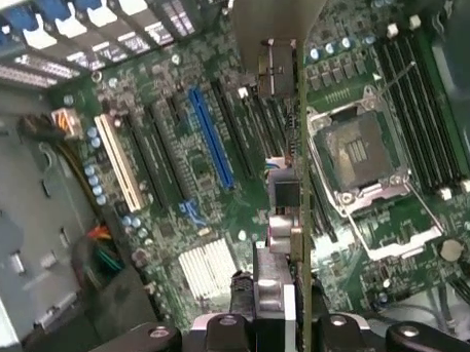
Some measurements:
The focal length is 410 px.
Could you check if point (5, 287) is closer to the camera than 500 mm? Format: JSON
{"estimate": true}
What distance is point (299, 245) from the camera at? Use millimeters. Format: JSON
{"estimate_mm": 124}
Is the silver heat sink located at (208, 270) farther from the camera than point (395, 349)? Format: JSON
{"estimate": true}
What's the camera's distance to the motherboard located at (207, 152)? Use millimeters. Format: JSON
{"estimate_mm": 356}
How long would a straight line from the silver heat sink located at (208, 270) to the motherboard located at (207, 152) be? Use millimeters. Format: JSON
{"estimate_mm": 104}
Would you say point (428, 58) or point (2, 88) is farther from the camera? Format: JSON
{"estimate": "point (428, 58)"}
